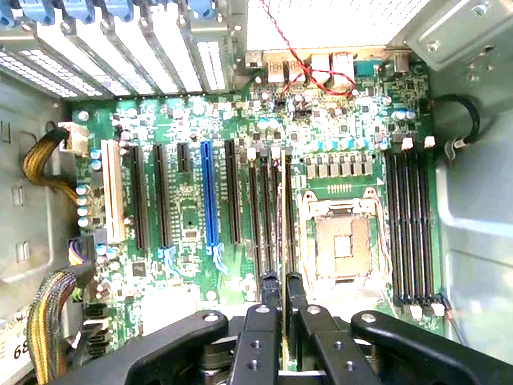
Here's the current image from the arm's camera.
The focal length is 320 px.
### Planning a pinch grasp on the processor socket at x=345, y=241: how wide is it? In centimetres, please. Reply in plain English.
The processor socket at x=345, y=241 is approximately 7.4 cm in width.

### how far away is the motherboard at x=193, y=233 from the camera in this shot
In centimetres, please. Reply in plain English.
From the look of it, the motherboard at x=193, y=233 is 27.8 cm from the camera.

